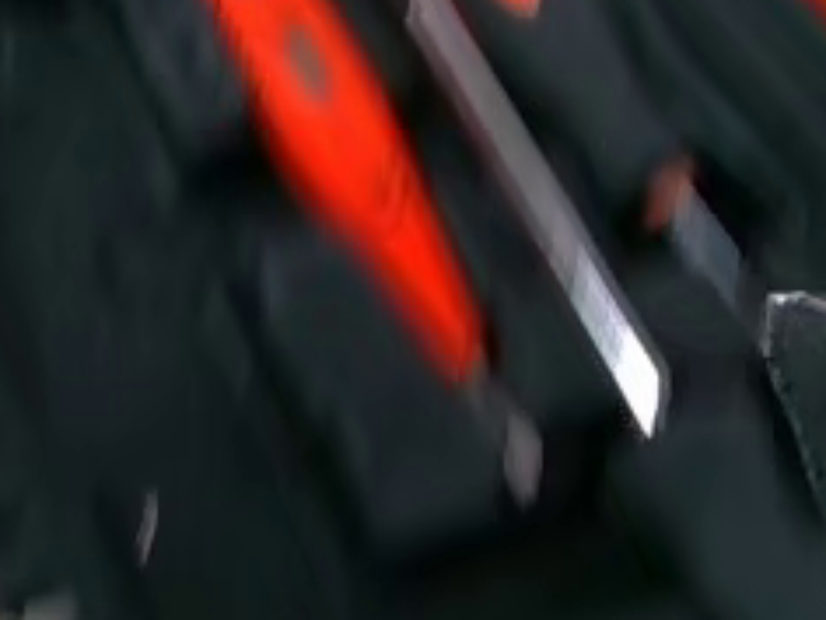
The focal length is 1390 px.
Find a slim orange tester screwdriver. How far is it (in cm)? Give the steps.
Position in the image: (327, 124)
Edges: (314, 210), (411, 161)
Size in pixels = sqrt((411 - 314)**2 + (210 - 161)**2) = 109 px
Physical size ~ 1.7 cm
Depth = focal length * physical size / size in pixels = 1390 * 1.7 / 109 = 21.7 cm
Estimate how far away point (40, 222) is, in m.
0.231
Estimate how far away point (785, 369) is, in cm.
10.3
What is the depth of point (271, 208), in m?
0.230
